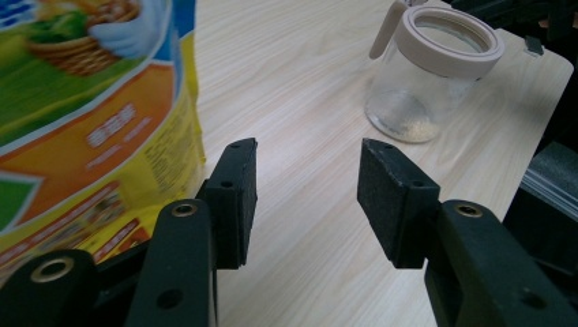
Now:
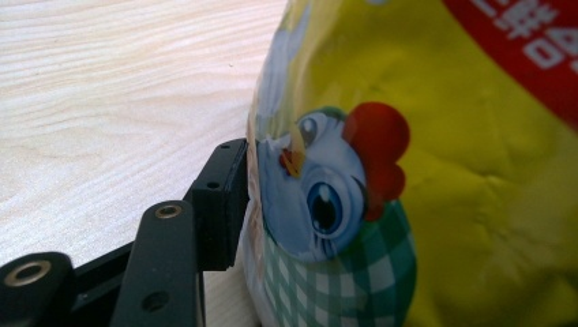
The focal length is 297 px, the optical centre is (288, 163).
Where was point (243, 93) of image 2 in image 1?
hidden
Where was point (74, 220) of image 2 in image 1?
hidden
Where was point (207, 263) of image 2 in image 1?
on the gripper
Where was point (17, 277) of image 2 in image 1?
on the gripper
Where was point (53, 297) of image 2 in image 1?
on the gripper
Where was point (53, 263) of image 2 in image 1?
on the gripper
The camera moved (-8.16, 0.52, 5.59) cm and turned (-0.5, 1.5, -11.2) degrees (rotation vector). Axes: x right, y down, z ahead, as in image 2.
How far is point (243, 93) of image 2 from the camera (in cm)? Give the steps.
Same point in image 1: hidden, so can't triangulate
Depth by eye ≈ 18.1 cm
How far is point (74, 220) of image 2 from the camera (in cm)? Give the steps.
Same point in image 1: hidden, so can't triangulate
Depth by eye ≈ 11.7 cm
